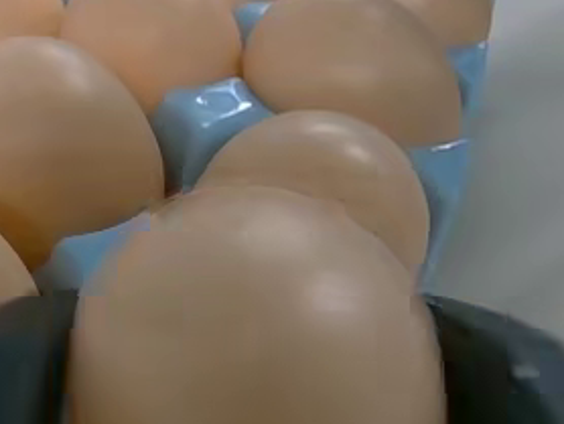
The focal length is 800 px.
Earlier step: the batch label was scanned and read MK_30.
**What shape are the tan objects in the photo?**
They are rounded ovals.

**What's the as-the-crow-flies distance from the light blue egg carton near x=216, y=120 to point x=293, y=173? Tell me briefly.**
About 2.9 cm, straight-line.

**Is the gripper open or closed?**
The gripper is partly open, with its dark fingers on either side of an egg.

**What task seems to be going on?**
Handling eggs in a tray

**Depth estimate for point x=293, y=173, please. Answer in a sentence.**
I'd estimate 12.6 cm.

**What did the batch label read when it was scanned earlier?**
The batch label read MK_30.

